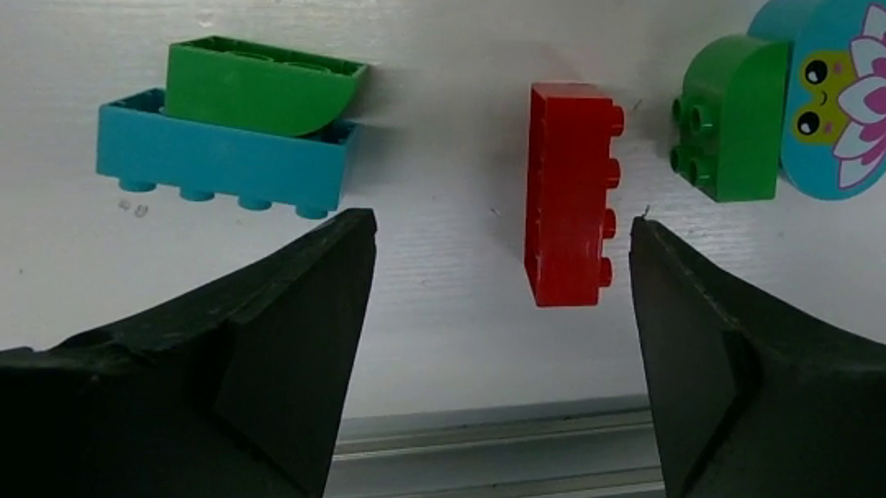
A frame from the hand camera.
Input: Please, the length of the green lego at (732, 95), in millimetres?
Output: Somewhere around 51 millimetres.
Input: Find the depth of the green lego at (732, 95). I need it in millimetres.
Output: 183 millimetres or so.
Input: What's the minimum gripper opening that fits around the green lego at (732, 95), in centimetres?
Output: roughly 3 centimetres
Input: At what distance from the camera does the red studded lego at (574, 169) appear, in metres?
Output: Roughly 0.18 metres from the viewpoint.
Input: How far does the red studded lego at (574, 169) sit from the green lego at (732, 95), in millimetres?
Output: Just about 50 millimetres.
